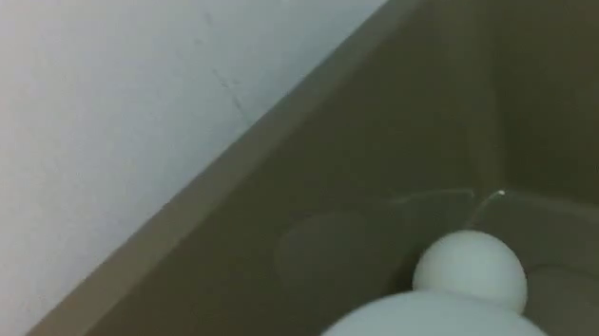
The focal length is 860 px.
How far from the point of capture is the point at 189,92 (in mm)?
248

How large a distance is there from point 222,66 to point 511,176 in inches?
6.41

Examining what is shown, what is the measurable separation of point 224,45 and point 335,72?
3.7cm

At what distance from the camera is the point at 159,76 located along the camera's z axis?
238 millimetres

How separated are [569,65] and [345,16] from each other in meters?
0.094

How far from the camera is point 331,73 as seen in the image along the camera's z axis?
0.273 m

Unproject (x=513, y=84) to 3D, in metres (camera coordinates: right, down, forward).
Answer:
(0.086, -0.034, 0.340)

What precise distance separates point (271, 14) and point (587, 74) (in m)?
0.133

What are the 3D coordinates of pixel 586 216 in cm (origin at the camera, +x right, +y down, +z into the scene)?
(12.2, 2.1, 35.5)

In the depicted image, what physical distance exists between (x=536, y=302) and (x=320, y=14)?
0.444 ft

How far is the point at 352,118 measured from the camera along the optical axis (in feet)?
0.900

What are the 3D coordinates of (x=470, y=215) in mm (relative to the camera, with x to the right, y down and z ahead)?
(73, 20, 361)

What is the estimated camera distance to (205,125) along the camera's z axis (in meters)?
0.255

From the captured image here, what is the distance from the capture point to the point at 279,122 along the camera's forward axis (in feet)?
0.838

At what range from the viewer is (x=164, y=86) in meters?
0.240

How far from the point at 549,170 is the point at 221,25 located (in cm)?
17.1

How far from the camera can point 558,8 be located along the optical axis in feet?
1.036

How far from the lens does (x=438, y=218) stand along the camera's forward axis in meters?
0.337
